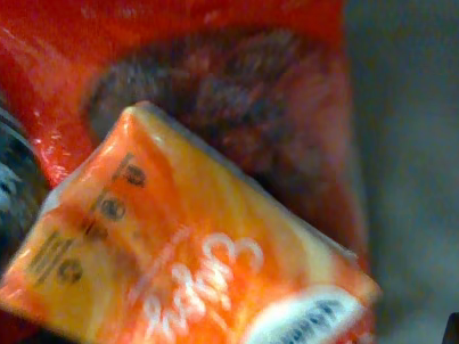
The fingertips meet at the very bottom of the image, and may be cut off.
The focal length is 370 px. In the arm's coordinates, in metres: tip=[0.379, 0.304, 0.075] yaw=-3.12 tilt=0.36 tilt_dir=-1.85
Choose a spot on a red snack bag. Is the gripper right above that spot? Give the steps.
Red snack bag: at (236, 63)
Where the gripper would land: (260, 336)
Error right in the picture: about -0.006 m
Error up in the picture: about 0.071 m
Picture right, in the arm's axes = (cos(yaw), sin(yaw)) = (cos(-3.12), sin(-3.12)) = (-1.000, -0.022)
Picture up, in the arm's axes = (-sin(yaw), cos(yaw)) = (0.022, -1.000)
Move = error right * picture right + error up * picture up = -0.006 * (-1.000, -0.022) + 0.071 * (0.022, -1.000) = (0.008, -0.071) m
New position = tip + move = (0.379, 0.304) + (0.008, -0.071) = (0.387, 0.233) m
Length of the move = sqrt(0.008^2 + (-0.071)^2) = 0.071 m
Lined up (within 0.02 m)? 0.071 >= 0.02, so no
